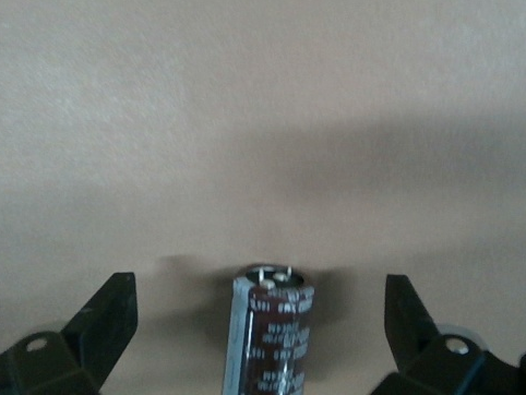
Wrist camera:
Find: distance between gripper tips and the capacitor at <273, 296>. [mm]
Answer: 24 mm away.
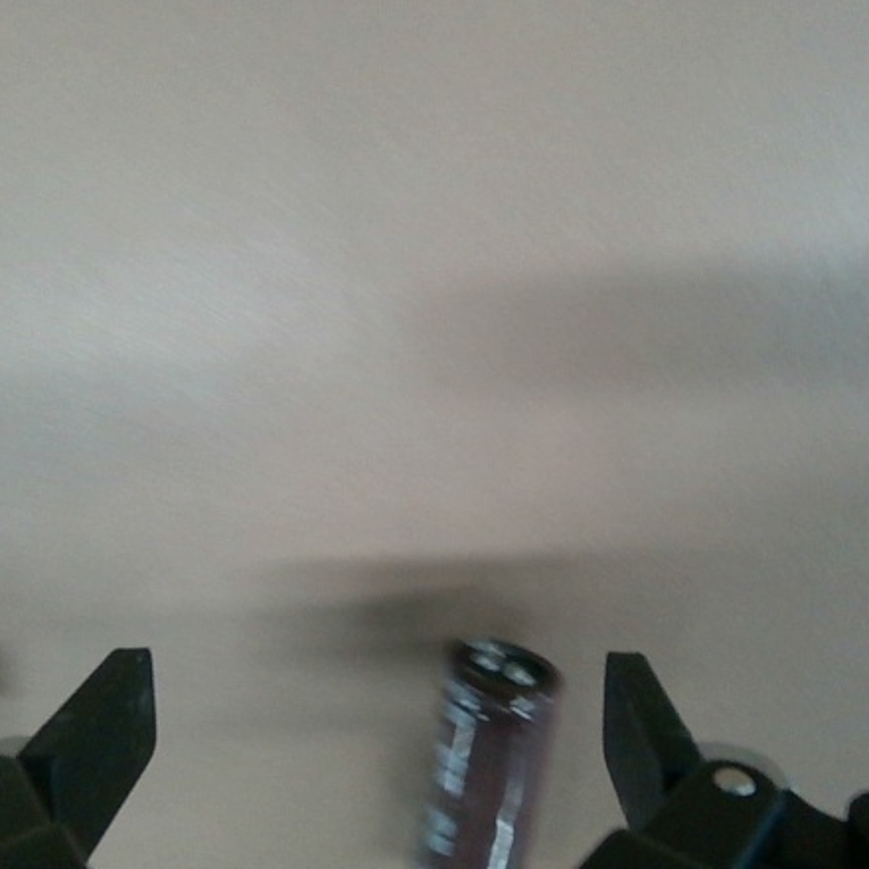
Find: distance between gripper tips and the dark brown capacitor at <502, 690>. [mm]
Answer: 35 mm away.
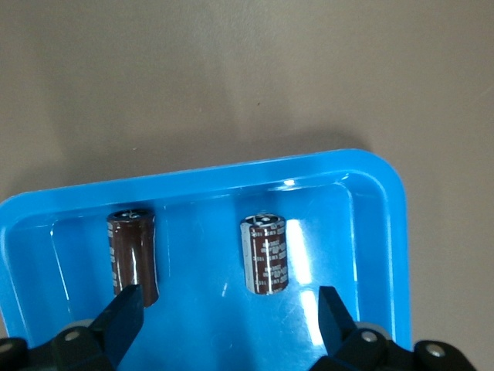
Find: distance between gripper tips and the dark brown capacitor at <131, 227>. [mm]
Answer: 77 mm away.
